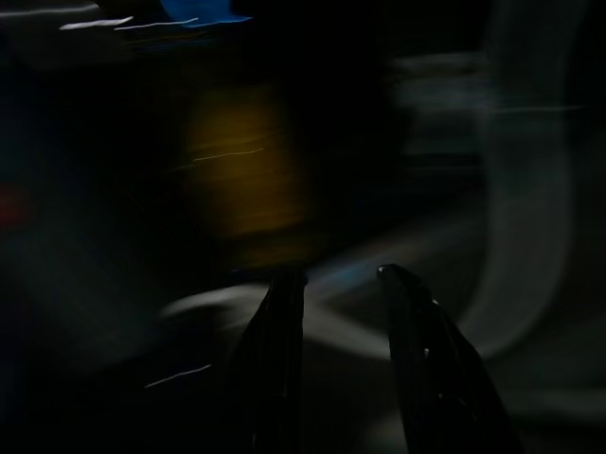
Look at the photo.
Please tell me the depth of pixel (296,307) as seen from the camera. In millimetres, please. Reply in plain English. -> Measured from the camera, pixel (296,307) is 86 mm away.
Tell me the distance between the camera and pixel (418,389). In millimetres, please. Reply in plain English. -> The camera is separated from pixel (418,389) by 74 mm.
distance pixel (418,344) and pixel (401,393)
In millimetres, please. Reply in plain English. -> Pixel (418,344) and pixel (401,393) are 11 mm apart.
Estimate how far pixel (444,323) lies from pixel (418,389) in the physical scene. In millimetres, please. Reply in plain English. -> A string stretched from pixel (418,389) to pixel (444,323) would measure 15 mm.
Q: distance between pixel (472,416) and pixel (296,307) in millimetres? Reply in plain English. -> Straight-line distance, pixel (472,416) to pixel (296,307): 40 mm.
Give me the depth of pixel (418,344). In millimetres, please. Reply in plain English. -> The photo places pixel (418,344) at a depth of 77 mm.
